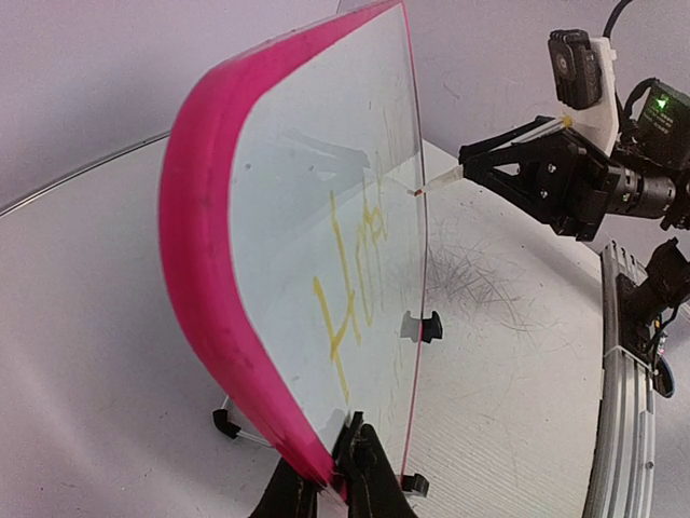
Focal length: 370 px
depth to the spot at pixel <557, 352>	15.7 inches
the spot at pixel <564, 188> or the spot at pixel <301, 292> in front	the spot at pixel <301, 292>
more remote of the spot at pixel <33, 203> and the spot at pixel <591, 191>	the spot at pixel <33, 203>
the spot at pixel <46, 78> depth from viewpoint	12.3 inches
lens-to-spot at pixel <46, 240> distance	12.4 inches
